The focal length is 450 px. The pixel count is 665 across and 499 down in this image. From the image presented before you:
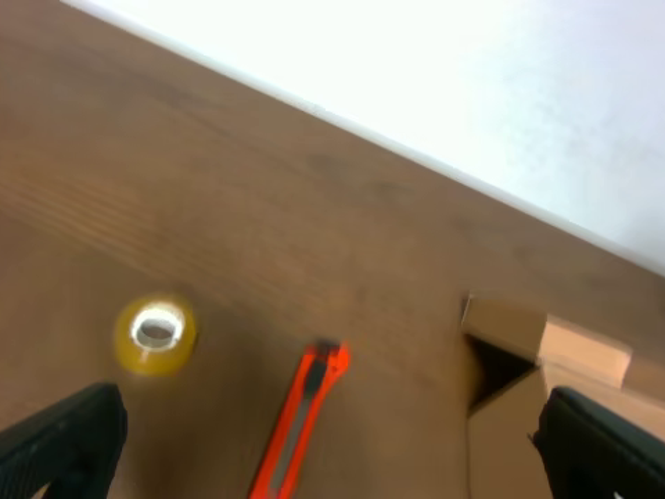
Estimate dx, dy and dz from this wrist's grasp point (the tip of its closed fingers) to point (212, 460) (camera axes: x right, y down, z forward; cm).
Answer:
(-7.7, 10.5, 19.8)

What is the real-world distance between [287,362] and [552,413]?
0.28 m

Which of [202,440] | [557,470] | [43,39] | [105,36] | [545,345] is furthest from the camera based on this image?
[105,36]

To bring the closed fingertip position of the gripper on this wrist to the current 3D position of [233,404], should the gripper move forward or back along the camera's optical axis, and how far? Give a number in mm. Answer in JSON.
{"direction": "forward", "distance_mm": 228}

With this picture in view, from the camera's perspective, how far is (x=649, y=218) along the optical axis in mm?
610

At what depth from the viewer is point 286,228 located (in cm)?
45.8

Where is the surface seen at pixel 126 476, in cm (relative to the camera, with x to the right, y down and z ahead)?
(-12.6, 13.8, 27.1)

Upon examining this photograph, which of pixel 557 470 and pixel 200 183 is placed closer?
pixel 557 470

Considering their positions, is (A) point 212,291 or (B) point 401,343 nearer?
(A) point 212,291

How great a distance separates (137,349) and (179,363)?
32 mm

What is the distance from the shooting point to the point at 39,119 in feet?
1.44

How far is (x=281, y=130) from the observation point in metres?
0.57

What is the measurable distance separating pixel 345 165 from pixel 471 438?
34.4 cm

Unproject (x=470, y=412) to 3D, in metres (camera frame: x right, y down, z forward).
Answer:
(0.118, 0.139, 0.385)

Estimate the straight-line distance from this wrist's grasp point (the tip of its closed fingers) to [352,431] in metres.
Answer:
0.27

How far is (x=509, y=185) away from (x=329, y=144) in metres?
0.26

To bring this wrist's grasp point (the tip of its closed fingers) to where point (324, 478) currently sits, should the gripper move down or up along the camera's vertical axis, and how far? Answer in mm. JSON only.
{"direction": "down", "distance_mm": 125}

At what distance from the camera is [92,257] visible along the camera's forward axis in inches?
14.15

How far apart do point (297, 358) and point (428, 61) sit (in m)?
0.39

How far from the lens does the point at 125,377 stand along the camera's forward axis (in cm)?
30.8

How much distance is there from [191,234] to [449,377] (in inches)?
10.53

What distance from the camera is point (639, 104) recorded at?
52.0 centimetres

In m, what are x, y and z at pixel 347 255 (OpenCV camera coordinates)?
(0.015, 0.006, 0.463)

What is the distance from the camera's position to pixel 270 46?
57.9 cm

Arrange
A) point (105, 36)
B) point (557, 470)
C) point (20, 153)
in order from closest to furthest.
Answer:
point (557, 470) < point (20, 153) < point (105, 36)

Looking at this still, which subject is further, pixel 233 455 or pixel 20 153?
pixel 20 153

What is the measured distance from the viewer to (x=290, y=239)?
451 mm
